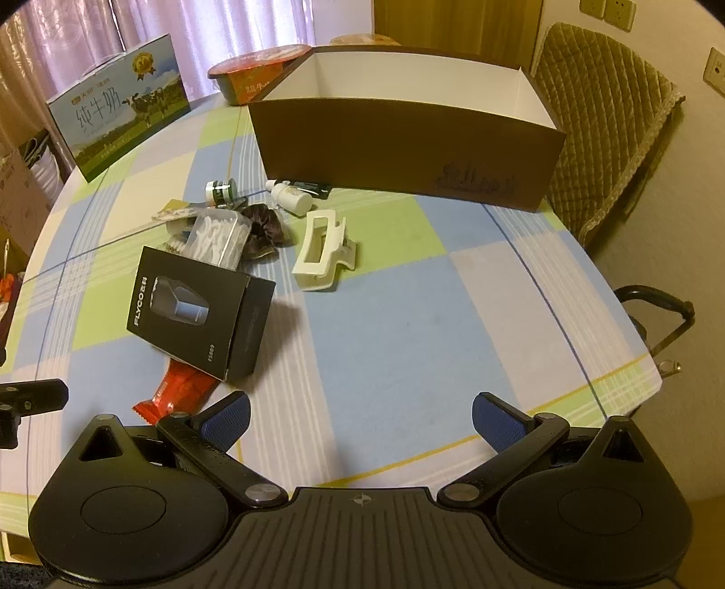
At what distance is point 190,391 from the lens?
24.0 centimetres

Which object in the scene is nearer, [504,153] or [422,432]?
[422,432]

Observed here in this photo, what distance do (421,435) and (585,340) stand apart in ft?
0.586

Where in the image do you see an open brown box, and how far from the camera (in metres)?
(408, 150), 0.324 metres

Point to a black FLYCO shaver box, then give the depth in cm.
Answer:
(201, 312), 23.0 cm

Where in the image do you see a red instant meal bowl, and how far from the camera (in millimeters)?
(253,74), 480 millimeters

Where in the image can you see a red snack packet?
[174, 389]

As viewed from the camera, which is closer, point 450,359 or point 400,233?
point 450,359

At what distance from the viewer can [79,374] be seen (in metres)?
0.269

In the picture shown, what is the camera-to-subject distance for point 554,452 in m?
0.074

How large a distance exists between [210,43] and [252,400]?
5.016ft

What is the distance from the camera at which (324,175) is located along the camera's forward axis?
37.6 centimetres

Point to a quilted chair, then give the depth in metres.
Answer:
(602, 150), 0.559 metres

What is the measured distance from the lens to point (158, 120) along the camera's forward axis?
1.704 ft

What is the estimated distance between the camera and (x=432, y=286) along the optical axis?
0.306 m

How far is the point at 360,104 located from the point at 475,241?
182 mm

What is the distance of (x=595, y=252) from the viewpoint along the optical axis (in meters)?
0.787

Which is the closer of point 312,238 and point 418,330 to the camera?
point 418,330

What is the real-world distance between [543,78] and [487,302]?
31.02 inches

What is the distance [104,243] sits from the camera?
0.374 m

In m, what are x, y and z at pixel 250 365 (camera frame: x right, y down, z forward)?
(-0.088, 0.041, 0.257)

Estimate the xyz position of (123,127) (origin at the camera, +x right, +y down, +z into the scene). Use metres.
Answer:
(-0.462, -0.362, 0.461)

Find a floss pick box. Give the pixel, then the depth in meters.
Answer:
[218,238], 0.299 meters
